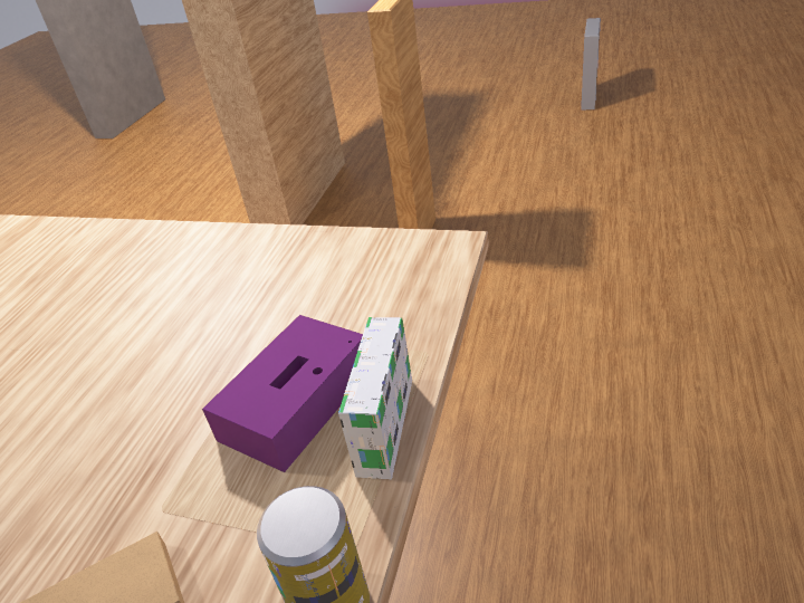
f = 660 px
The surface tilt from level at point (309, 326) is 0°.
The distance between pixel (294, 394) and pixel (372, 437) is 115 millimeters.
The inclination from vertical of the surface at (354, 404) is 90°.
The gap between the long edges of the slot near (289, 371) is 16 millimeters.
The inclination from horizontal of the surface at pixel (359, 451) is 90°.
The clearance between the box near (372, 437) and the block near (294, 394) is 20 millimeters.
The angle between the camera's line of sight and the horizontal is 37°.
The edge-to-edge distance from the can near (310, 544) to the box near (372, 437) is 95 millimeters.
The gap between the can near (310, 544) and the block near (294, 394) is 120 millimeters.
